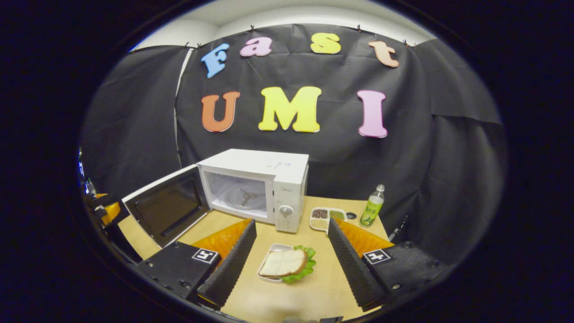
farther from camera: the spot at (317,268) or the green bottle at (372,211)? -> green bottle at (372,211)
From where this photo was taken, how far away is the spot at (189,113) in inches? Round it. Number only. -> 35
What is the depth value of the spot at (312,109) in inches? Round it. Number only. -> 29
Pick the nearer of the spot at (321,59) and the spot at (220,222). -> spot at (220,222)
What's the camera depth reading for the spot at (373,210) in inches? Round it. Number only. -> 17
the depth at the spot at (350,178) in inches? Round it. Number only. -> 31
